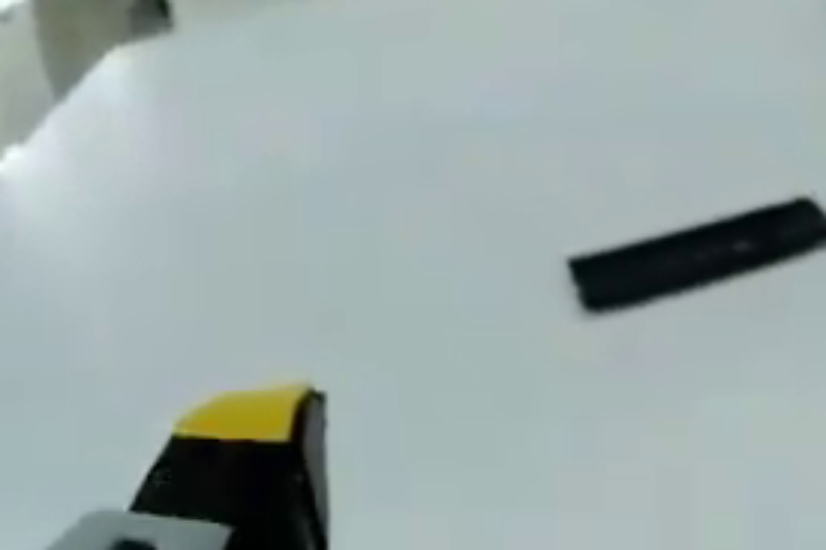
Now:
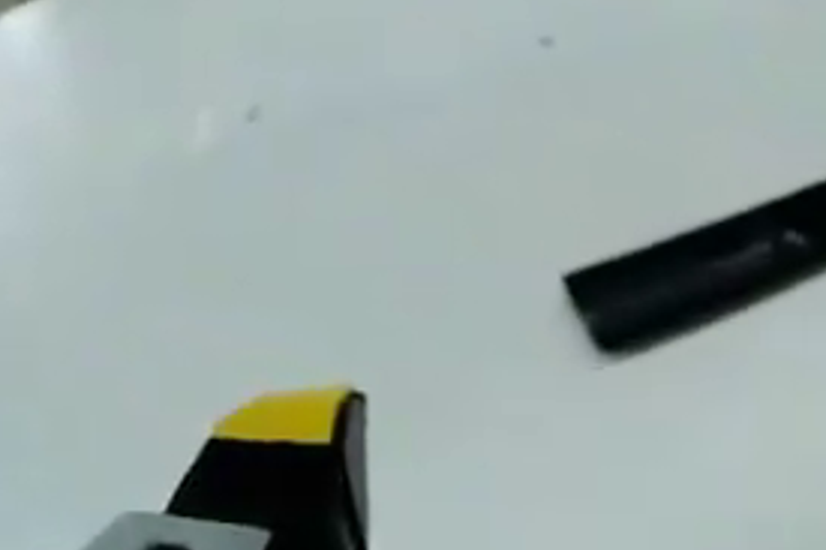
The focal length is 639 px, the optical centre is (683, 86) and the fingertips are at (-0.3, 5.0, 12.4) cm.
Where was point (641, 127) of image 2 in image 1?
[647, 160]
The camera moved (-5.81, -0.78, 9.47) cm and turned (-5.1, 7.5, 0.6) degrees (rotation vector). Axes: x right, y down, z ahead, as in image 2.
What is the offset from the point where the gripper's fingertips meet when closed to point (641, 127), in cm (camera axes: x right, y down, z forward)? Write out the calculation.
In image 1: (647, 160)
Lens distortion: small
Without the rotation = (647, 160) rotated by (5.1, -7.5, -0.6) degrees = (563, 104)
Disparity in x = 563 − 641 = -78 px
Pixels from centre = 563 − 683 = -120 px
Depth = (focal length × move right − pixels from centre × move ahead) ÷ disparity = (639 × (-5.81) − (-120) × 9.47) ÷ (-78) = (-3712.59 − (-1136.4)) ÷ (-78) = -2576.19 ÷ (-78) = 33.0 cm
Right of the camera = (x − centre x) × depth ÷ focal length = (641 − 683) × 33.0 ÷ 639 = -2.2 cm
Down from the camera = (y − centre y) × depth ÷ focal length = (127 − 86) × 33.0 ÷ 639 = 2.1 cm
From the fingertips = (right, down, depth) − fingertips = (-2.2, 2.1, 33.0) − (-0.3, 5.0, 12.4) = (-1.9, -2.9, 20.6) cm
Would the fingertips close on that exact spot? no
